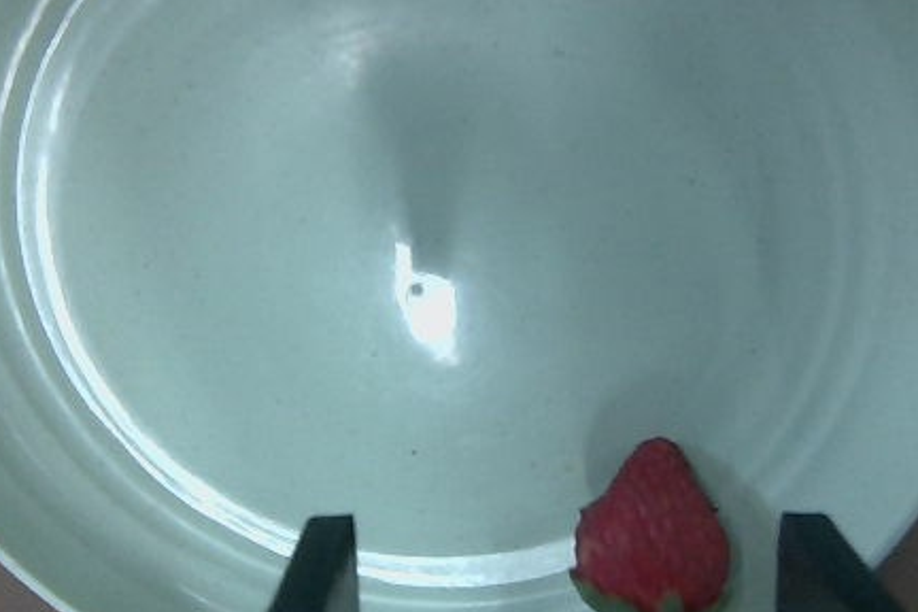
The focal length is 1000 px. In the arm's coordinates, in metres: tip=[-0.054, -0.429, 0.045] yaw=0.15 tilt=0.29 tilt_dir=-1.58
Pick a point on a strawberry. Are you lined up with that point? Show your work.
Strawberry: pixel (653, 551)
Spot straight below the gripper: (568, 407)
Error right in the picture ~ 0.016 m
Error up in the picture ~ -0.019 m
Picture right, in the arm's axes = (cos(yaw), sin(yaw)) = (cos(0.15), sin(0.15)) = (0.989, 0.149)
Picture up, in the arm's axes = (-sin(yaw), cos(yaw)) = (-0.149, 0.989)
Move = error right * picture right + error up * picture up = 0.016 * (0.989, 0.149) + (-0.019) * (-0.149, 0.989) = (0.019, -0.016) m
Goal = tip + move = (-0.054, -0.429) + (0.019, -0.016) = (-0.035, -0.445) m
Distance to move = sqrt(0.019**2 + (-0.016)**2) = 0.025 m
Lined up (within 0.02 m)? 0.025 >= 0.02, so no
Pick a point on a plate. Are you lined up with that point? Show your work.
Plate: pixel (383, 168)
Spot straight below the gripper: (568, 407)
Error right in the picture ~ -0.033 m
Error up in the picture ~ 0.050 m
Picture right, in the arm's axes = (cos(yaw), sin(yaw)) = (cos(0.15), sin(0.15)) = (0.989, 0.149)
Picture up, in the arm's axes = (-sin(yaw), cos(yaw)) = (-0.149, 0.989)
Move = error right * picture right + error up * picture up = -0.033 * (0.989, 0.149) + 0.050 * (-0.149, 0.989) = (-0.040, 0.045) m
Goal = tip + move = (-0.054, -0.429) + (-0.040, 0.045) = (-0.094, -0.384) m
Distance to move = sqrt((-0.040)**2 + 0.045**2) = 0.060 m
Lined up (within 0.02 m)? 0.060 >= 0.02, so no
